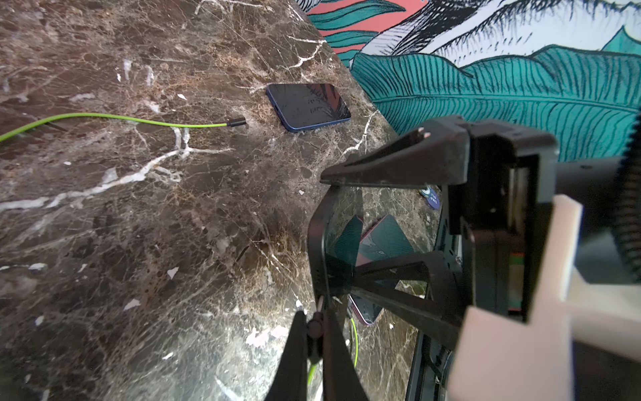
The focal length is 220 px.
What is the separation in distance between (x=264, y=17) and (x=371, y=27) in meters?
0.24

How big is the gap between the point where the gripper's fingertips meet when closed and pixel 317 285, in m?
0.01

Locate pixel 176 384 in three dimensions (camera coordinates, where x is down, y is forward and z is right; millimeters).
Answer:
(117, 147, -91)

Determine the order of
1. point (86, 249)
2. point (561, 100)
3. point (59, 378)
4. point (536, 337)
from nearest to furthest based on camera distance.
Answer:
1. point (536, 337)
2. point (59, 378)
3. point (86, 249)
4. point (561, 100)

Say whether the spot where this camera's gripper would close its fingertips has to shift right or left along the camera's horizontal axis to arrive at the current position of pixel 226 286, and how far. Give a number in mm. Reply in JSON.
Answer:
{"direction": "left", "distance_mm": 74}

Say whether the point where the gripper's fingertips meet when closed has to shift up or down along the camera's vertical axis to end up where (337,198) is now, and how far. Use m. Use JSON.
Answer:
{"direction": "up", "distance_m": 0.048}

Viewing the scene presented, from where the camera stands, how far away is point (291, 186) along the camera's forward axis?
268mm

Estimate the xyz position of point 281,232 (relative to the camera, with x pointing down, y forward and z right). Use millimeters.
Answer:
(37, 236, -36)

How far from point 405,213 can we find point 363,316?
0.651 feet

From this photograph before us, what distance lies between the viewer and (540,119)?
1.377 ft

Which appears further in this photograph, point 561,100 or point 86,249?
point 561,100

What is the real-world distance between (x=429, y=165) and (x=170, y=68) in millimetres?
271

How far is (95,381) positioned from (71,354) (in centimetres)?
2.0

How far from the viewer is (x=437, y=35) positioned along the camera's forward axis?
43.6cm

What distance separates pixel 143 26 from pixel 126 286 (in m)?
0.25

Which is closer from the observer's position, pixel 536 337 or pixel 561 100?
pixel 536 337

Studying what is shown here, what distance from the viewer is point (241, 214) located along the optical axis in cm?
21.9

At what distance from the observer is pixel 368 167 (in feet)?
0.38

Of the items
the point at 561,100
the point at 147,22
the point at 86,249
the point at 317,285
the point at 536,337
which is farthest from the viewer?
the point at 561,100

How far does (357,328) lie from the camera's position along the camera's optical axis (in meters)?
0.24

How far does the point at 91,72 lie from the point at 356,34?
1.605 ft

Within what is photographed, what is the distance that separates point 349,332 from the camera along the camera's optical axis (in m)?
0.23

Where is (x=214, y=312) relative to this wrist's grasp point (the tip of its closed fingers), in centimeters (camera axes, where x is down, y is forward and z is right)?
(3.6, 7.9, -7.8)

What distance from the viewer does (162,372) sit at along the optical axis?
14.6 cm

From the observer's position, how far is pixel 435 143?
9.5 cm

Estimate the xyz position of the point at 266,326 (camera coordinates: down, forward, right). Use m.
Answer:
(0.106, 0.192, -0.042)

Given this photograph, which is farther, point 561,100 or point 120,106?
point 561,100
